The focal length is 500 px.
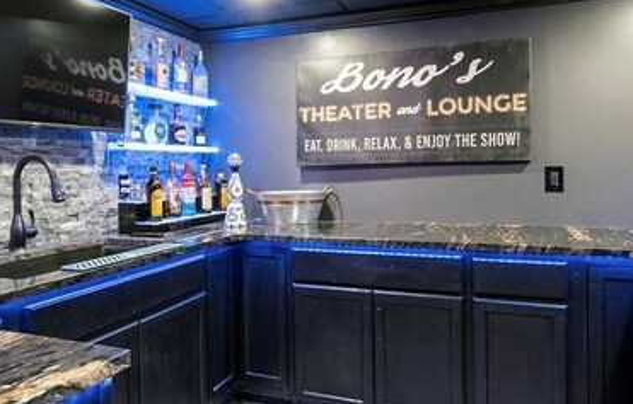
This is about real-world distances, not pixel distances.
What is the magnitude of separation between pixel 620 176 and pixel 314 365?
1.90 m

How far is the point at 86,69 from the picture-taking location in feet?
7.71

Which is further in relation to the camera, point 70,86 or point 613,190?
point 613,190

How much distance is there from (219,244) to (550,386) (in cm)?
163

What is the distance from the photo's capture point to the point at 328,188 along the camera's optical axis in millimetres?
3228

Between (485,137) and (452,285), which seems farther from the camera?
(485,137)

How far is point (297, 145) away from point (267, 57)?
65 cm

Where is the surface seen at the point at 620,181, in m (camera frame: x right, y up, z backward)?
(1.61, 0.11, -2.74)

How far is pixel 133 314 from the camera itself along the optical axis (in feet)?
6.42

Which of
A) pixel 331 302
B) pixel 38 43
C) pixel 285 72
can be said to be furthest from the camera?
pixel 285 72

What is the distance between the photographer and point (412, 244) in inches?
93.1

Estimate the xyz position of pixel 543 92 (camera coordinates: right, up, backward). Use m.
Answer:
(1.26, 0.61, -2.84)

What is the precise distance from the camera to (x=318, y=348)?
260 centimetres

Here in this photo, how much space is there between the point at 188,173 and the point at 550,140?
6.95 feet

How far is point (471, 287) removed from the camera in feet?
7.66

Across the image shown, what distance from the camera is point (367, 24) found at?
312 centimetres

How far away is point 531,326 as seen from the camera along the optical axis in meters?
2.27

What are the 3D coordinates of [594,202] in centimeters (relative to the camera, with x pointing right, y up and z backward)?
(150, 0, -279)

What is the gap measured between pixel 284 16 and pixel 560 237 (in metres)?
2.05

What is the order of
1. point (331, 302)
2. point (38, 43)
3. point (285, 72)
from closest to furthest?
point (38, 43) → point (331, 302) → point (285, 72)

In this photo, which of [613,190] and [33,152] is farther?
[613,190]

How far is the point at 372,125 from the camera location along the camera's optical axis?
313cm

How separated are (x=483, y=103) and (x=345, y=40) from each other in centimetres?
95
